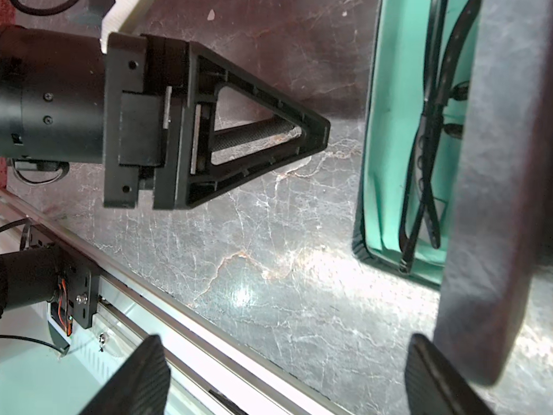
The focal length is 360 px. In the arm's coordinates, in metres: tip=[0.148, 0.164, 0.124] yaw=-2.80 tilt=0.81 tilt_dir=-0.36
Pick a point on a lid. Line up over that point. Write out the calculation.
Lid: pixel (512, 119)
Going straight down, the gripper lands at: (421, 269)
Offset right in the image ≈ 0.048 m
Offset up in the image ≈ 0.060 m
Image right, in the arm's axes = (cos(yaw), sin(yaw)) = (cos(-2.80), sin(-2.80)) = (-0.942, -0.335)
Image up, in the arm's axes = (-sin(yaw), cos(yaw)) = (0.335, -0.942)
Move = offset right * image right + offset up * image up = 0.048 * (-0.942, -0.335) + 0.060 * (0.335, -0.942) = (-0.025, -0.073) m
Target = tip + move = (0.148, 0.164) + (-0.025, -0.073) = (0.123, 0.091) m
Length of the move = sqrt((-0.025)^2 + (-0.073)^2) = 0.077 m
Lined up to begin with (within 0.02 m)? 0.077 >= 0.02, so no
